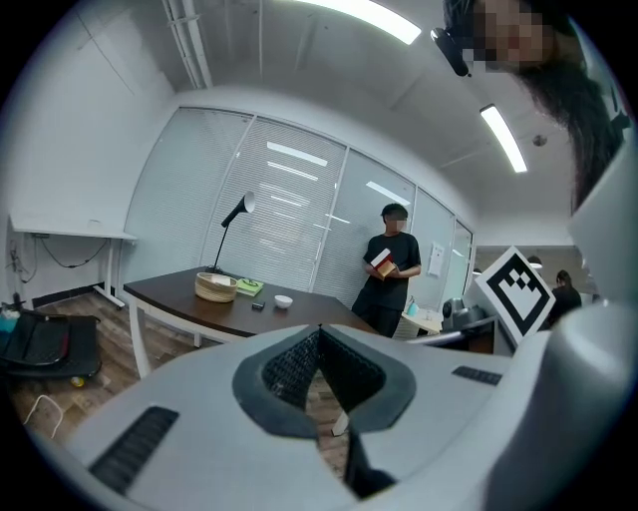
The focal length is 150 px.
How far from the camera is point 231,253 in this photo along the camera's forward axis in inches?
48.05

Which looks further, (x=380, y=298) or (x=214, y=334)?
(x=380, y=298)

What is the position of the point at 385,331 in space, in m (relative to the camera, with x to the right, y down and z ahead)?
(0.553, 0.659, 1.110)

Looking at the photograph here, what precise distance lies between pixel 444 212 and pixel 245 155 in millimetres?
2826

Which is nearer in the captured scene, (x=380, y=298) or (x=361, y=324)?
(x=361, y=324)

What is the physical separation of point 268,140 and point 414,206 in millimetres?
1909

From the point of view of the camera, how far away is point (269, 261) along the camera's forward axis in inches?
51.38

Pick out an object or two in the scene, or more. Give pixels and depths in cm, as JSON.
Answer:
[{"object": "basket", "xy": [216, 288], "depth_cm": 57.1}]

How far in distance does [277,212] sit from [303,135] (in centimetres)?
91.6

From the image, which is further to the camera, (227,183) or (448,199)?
(448,199)

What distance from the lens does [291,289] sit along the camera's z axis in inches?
48.57

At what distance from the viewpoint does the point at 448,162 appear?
73.42 inches

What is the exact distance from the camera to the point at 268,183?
129.7cm

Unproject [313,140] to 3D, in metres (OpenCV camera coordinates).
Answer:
(-0.057, -1.213, 1.400)

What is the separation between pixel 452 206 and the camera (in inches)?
79.62

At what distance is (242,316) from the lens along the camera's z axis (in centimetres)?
53.8

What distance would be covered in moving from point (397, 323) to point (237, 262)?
1.485m

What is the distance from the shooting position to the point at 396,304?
112.4 cm
